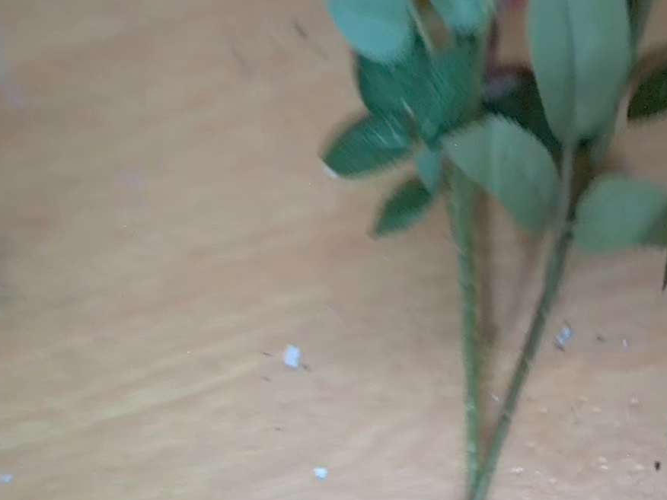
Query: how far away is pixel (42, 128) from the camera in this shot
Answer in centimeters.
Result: around 28.2 centimeters
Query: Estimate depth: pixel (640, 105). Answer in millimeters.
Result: around 169 millimeters
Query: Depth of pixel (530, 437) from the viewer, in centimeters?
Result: around 17.9 centimeters
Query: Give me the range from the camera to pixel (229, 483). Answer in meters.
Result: around 0.215 meters
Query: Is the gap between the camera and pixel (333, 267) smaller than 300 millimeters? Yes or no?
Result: yes
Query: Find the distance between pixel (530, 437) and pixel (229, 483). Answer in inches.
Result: around 4.9 inches
